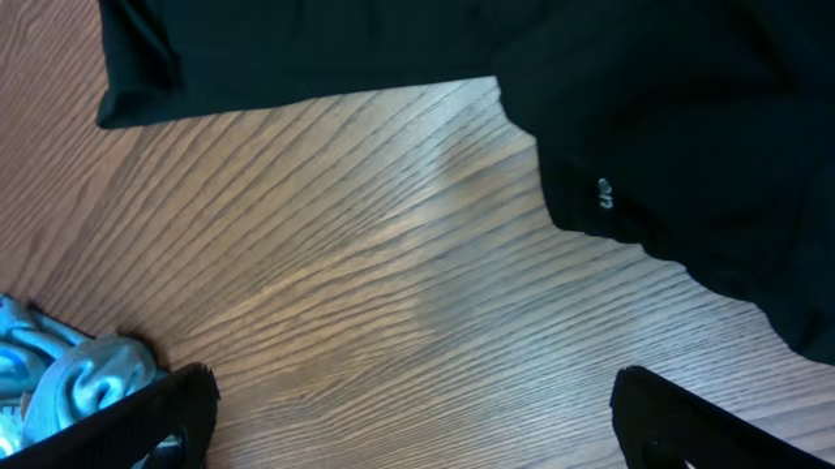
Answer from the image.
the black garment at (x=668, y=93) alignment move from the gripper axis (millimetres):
78 to the right; 57 up
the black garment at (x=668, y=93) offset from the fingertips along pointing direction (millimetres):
64
